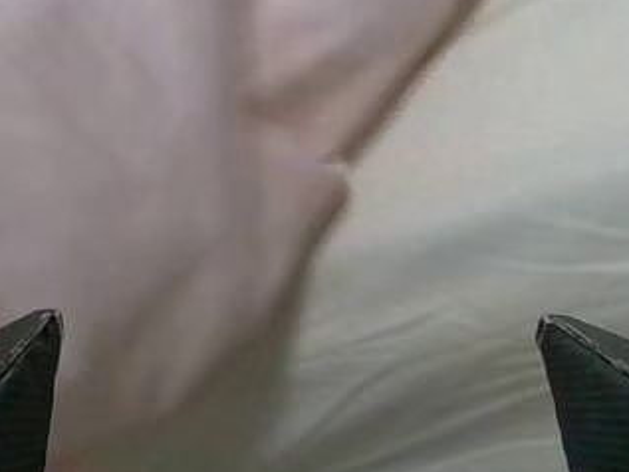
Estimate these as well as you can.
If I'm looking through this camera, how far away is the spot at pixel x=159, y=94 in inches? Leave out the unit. 9.7
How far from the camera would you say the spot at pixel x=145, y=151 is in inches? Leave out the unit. 9.4
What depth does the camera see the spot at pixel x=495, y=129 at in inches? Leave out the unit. 10.1
